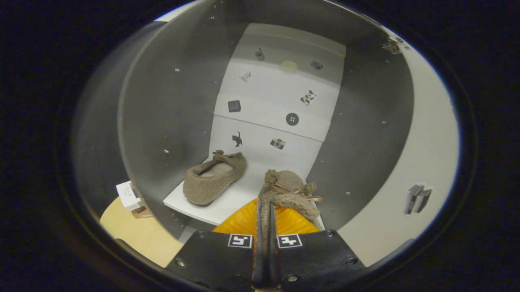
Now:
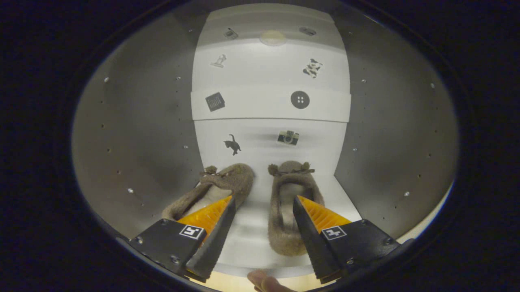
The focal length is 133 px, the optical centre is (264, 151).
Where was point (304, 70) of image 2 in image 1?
[301, 98]
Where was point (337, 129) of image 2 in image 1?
[314, 145]
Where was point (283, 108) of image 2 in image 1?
[279, 123]
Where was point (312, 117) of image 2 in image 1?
[298, 133]
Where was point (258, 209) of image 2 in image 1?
[244, 187]
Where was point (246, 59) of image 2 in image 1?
[265, 81]
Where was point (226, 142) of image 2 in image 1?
[233, 137]
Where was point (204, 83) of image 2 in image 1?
[230, 90]
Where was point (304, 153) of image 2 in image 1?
[286, 157]
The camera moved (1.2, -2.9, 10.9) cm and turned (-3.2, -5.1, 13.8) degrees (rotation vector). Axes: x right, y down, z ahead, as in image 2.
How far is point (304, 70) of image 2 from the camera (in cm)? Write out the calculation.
Match in image 1: (301, 98)
Lens distortion: too large to triangulate
Depth by eye ≈ 21.1 cm
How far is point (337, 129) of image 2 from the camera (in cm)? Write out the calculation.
Match in image 1: (314, 145)
Lens distortion: too large to triangulate
Depth by eye ≈ 26.3 cm
